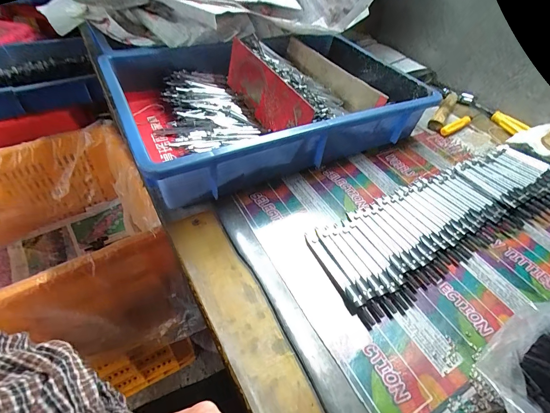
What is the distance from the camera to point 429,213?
14.92 inches

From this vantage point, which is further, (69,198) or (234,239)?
(69,198)

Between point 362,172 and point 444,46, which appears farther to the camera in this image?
point 444,46

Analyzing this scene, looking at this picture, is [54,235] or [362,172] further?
[54,235]

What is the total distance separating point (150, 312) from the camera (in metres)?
0.583

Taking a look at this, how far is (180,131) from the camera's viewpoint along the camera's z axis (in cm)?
43.5

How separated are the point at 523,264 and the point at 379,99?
268 millimetres

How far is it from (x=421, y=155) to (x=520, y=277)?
0.703 feet

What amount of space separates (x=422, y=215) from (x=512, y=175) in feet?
0.560

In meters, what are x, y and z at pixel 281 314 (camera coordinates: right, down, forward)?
(0.006, 0.099, 0.278)

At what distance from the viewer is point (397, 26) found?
0.671 meters

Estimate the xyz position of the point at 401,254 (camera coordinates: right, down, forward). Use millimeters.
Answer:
(138, 53, 329)

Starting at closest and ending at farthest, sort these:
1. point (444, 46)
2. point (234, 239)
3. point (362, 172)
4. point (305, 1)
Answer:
point (234, 239) → point (362, 172) → point (305, 1) → point (444, 46)

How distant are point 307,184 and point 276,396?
0.825ft

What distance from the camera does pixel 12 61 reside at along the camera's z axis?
866 millimetres

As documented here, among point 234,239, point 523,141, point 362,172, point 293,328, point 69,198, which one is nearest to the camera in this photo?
point 293,328

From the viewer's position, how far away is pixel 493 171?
17.23 inches

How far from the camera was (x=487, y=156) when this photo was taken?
46.5cm

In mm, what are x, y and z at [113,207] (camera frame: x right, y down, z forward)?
(-405, 2, 759)

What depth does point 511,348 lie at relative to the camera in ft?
0.789

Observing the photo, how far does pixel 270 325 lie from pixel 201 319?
1.308 ft

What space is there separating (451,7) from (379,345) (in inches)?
25.03

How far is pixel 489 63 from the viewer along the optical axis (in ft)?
1.807
